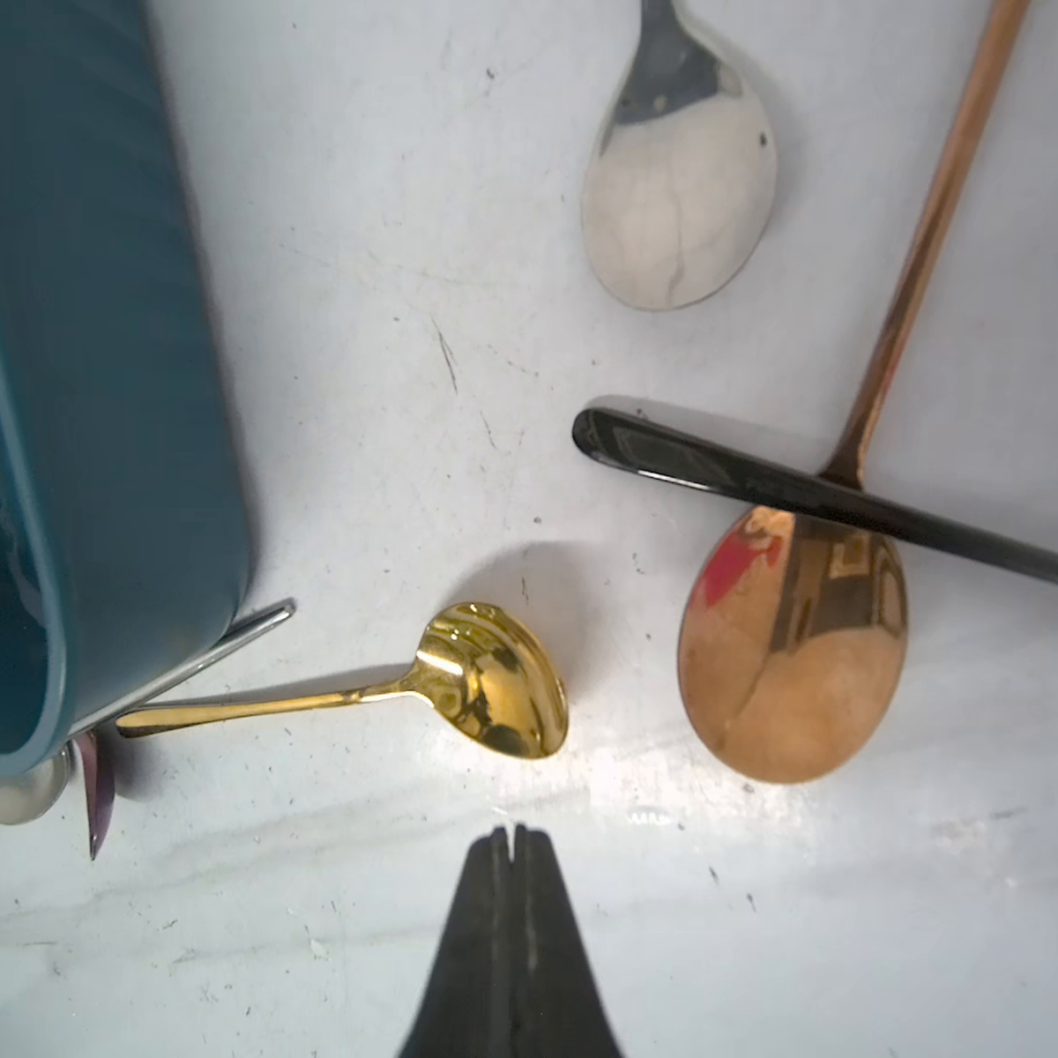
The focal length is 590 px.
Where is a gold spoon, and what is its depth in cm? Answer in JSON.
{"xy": [794, 626], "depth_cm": 10.8}
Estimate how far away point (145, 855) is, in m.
0.255
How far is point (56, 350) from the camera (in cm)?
13.4
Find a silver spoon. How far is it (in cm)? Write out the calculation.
Location: (677, 196)
Edges: (599, 136), (773, 192)
Size in the image = √((773 - 599)² + (192 - 136)²) = 183 px
True size ≈ 3.5 cm
Distance = focal length × true size / size in the image = 590 × 3.5 / 183 = 11.3 cm
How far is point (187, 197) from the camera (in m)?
0.179
